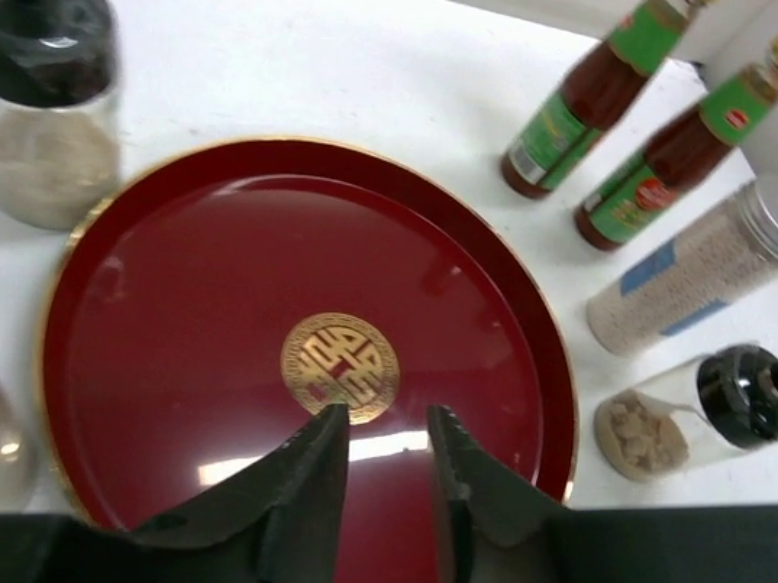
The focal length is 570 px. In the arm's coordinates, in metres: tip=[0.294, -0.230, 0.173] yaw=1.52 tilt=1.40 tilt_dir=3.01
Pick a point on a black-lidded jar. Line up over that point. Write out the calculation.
Black-lidded jar: pixel (728, 404)
Where the gripper would land: (260, 532)
Offset right in the picture: about 0.227 m
Offset up in the picture: about 0.068 m
Picture right, in the arm's axes = (cos(yaw), sin(yaw)) = (cos(1.52), sin(1.52)) = (0.051, 0.999)
Picture up, in the arm's axes = (-sin(yaw), cos(yaw)) = (-0.999, 0.051)
Move = offset right * picture right + offset up * picture up = 0.227 * (0.051, 0.999) + 0.068 * (-0.999, 0.051) = (-0.056, 0.230) m
New position = tip + move = (0.294, -0.230) + (-0.056, 0.230) = (0.238, 0.000) m
Distance to move = sqrt((-0.056)^2 + 0.230^2) = 0.237 m
Already lined up (within 0.02 m)? 0.237 >= 0.02, so no
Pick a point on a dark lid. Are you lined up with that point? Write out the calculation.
Dark lid: pixel (42, 54)
Where the gripper would land: (260, 532)
Offset right in the picture: about -0.125 m
Offset up in the picture: about 0.148 m
Picture right, in the arm's axes = (cos(yaw), sin(yaw)) = (cos(1.52), sin(1.52)) = (0.051, 0.999)
Picture up, in the arm's axes = (-sin(yaw), cos(yaw)) = (-0.999, 0.051)
Move = offset right * picture right + offset up * picture up = -0.125 * (0.051, 0.999) + 0.148 * (-0.999, 0.051) = (-0.154, -0.117) m
New position = tip + move = (0.294, -0.230) + (-0.154, -0.117) = (0.140, -0.347) m
Distance to move = sqrt((-0.154)^2 + (-0.117)^2) = 0.193 m
Lined up (within 0.02 m)? 0.193 >= 0.02, so no
